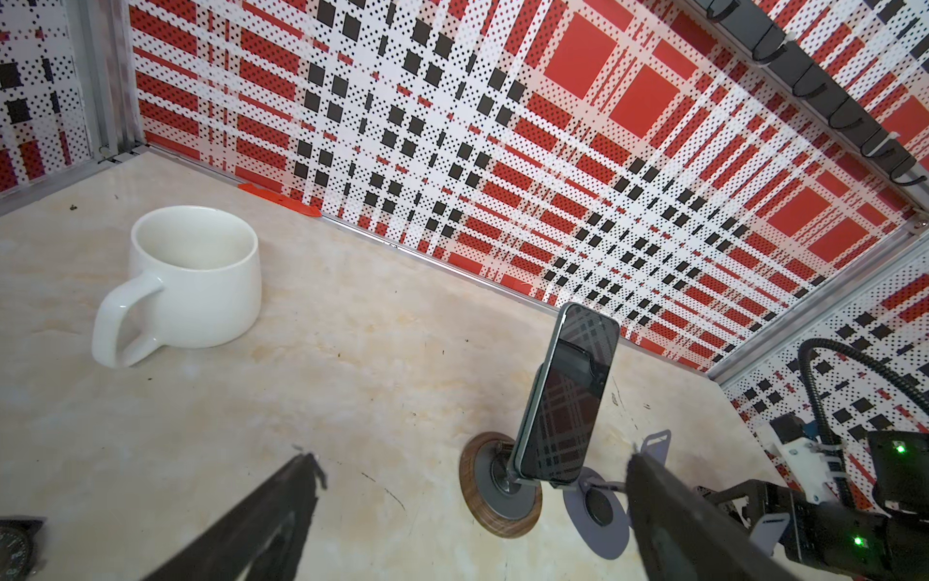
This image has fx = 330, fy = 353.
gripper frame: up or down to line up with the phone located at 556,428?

Down.

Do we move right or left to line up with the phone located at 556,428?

Right.

